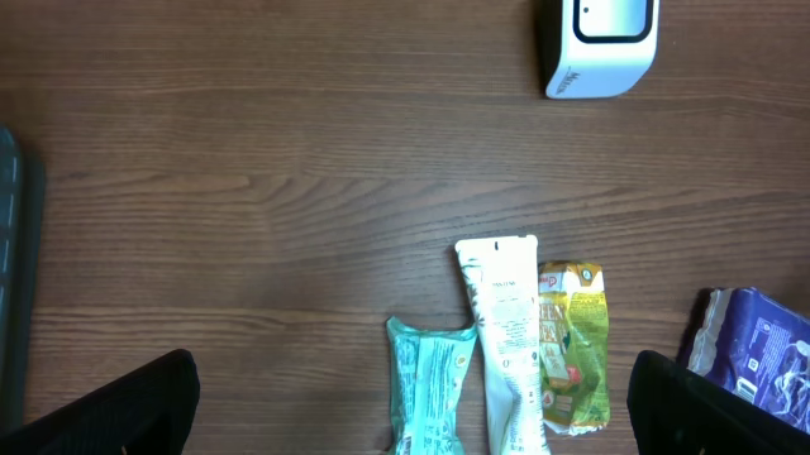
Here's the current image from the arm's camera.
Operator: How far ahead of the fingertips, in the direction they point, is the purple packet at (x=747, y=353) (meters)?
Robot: 0.184 meters.
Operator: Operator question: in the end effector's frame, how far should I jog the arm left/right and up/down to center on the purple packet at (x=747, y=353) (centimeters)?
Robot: Right 27.9 centimeters, then down 16.6 centimeters.
